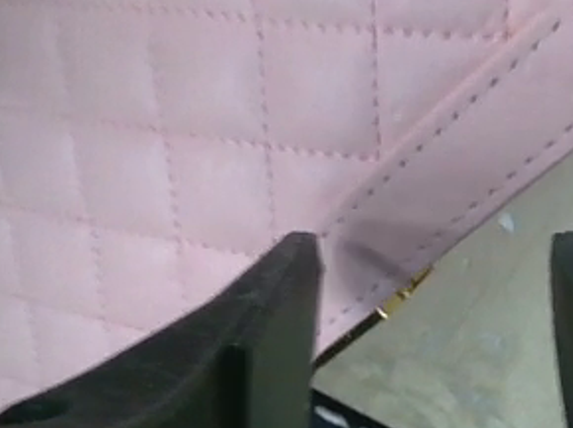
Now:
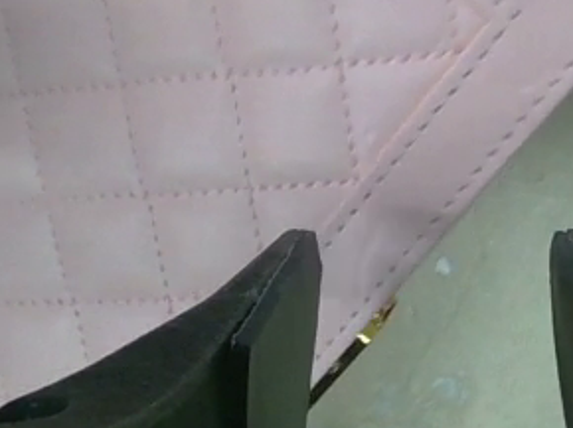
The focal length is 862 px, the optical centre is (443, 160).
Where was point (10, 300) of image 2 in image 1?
[35, 208]
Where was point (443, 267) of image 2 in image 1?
[507, 223]
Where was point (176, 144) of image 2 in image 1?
[199, 84]
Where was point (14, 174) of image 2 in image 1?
[43, 85]
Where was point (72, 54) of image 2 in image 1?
out of view
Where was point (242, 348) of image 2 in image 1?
on the gripper
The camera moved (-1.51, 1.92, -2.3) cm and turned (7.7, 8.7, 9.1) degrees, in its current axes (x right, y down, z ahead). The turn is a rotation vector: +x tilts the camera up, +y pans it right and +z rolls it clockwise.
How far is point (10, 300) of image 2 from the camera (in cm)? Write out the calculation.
Same point in image 1: (35, 208)
Lens distortion: small
With the camera's turn undone = (35, 208) rotated by (-7.7, -8.7, -9.1) degrees = (-126, 419)
Parallax in x = -126 - 10 = -136 px
Pixels from centre = -126 - 443 = -569 px
Depth = (focal length * move right - pixels from centre * move ahead) / parallax = (862 * (-1.51) - (-569) * (-2.3)) / (-136) = (-1301.62 - 1308.7) / (-136) = -2610.32 / (-136) = 19.2 cm
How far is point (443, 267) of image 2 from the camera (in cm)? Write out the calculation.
Same point in image 1: (507, 223)
Lens distortion: small
With the camera's turn undone = (507, 223) rotated by (-7.7, -8.7, -9.1) degrees = (395, 340)
Parallax in y = 340 - 267 = 73 px
Pixels from centre = 340 - 160 = 180 px
Depth = (focal length * move down - pixels from centre * move ahead) / parallax = (862 * 1.92 - 180 * (-2.3)) / 73 = (1655.04 - (-414)) / 73 = 2069.04 / 73 = 28.3 cm
